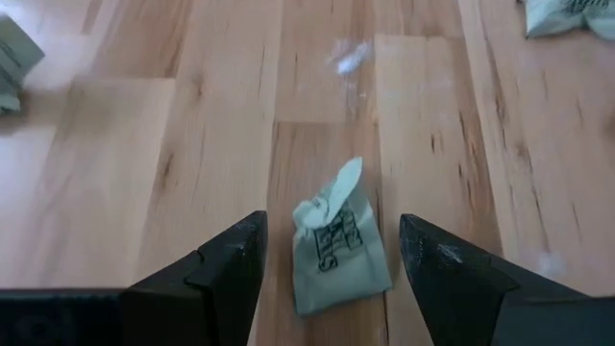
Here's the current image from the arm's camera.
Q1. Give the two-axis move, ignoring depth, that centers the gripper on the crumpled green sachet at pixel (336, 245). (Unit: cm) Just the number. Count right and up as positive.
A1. -0.1, -0.5

